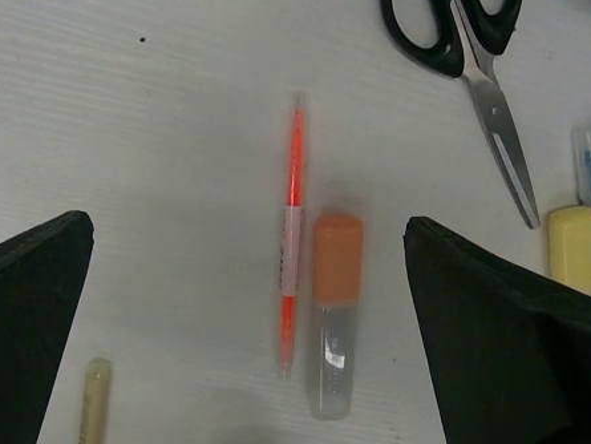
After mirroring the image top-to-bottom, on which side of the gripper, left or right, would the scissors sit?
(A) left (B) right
B
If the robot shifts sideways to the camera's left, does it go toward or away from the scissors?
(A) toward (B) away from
B
